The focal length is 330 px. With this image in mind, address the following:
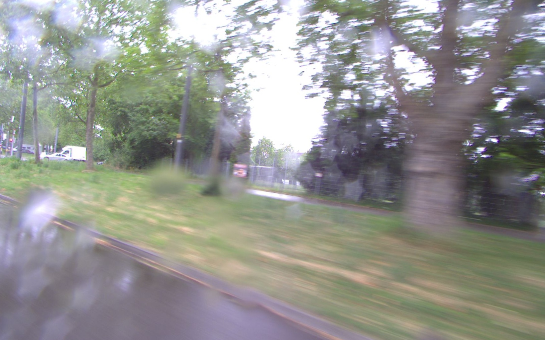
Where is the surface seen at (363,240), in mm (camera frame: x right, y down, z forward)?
(1807, 1352, 6472)

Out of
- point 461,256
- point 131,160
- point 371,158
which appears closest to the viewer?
point 461,256

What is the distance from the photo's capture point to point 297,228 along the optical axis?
7573mm

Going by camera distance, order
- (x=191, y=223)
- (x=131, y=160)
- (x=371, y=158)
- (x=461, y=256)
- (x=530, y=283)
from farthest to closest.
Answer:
(x=131, y=160) → (x=371, y=158) → (x=191, y=223) → (x=461, y=256) → (x=530, y=283)

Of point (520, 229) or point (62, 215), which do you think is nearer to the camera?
point (62, 215)

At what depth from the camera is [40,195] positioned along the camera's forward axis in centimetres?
1066

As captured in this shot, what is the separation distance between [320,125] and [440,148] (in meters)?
14.5

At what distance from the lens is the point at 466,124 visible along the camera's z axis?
5.48 m

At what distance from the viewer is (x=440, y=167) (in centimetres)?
589

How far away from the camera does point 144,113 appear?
3343 centimetres

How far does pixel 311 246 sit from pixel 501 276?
306 cm

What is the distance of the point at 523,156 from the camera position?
44.4ft

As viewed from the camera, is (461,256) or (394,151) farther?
(394,151)

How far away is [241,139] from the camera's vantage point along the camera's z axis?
78.5ft

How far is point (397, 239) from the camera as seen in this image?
6.15m

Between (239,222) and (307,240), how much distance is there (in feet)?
7.15

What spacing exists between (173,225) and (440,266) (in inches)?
218

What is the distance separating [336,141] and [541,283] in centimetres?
1329

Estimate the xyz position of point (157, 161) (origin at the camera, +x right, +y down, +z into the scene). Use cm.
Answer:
(-1084, -76, 3086)

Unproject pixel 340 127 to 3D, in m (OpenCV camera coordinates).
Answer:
(3.61, -2.17, 17.60)

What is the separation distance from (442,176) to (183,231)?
5.29m

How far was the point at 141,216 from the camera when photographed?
8.43 metres

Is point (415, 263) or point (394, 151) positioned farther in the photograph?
point (394, 151)
